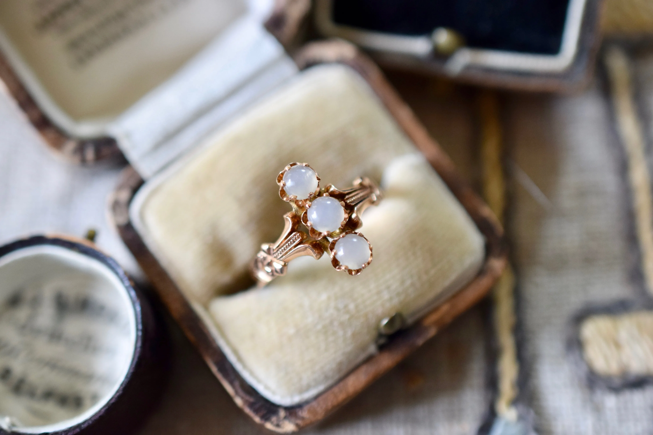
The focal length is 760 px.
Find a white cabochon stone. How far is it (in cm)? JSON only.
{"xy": [326, 214], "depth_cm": 9.0}
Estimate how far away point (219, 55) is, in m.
0.119
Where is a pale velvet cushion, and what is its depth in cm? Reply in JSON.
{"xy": [311, 292], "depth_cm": 10.2}
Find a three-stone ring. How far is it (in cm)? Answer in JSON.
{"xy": [318, 224], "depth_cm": 9.0}
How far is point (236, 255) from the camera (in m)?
0.106
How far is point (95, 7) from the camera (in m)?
0.121
